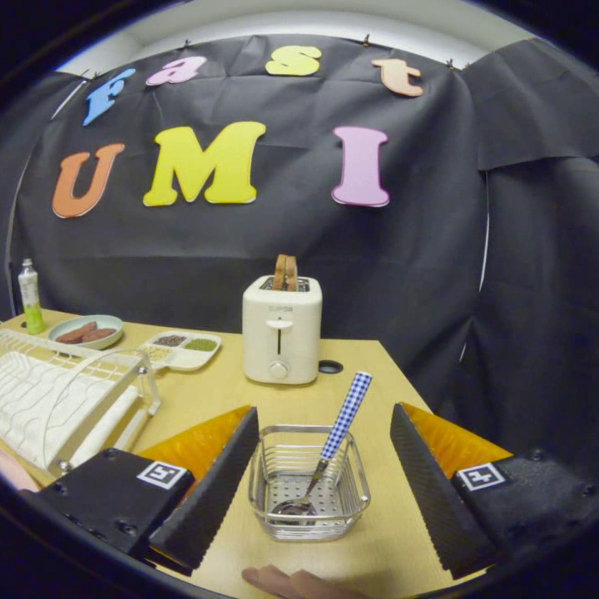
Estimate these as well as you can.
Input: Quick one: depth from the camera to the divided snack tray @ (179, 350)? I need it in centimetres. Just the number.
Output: 46.2
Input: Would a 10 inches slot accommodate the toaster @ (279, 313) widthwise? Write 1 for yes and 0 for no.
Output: 1
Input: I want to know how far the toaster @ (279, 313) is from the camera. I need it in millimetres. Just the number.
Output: 380
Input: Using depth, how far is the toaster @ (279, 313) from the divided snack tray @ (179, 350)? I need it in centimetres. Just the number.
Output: 25.4
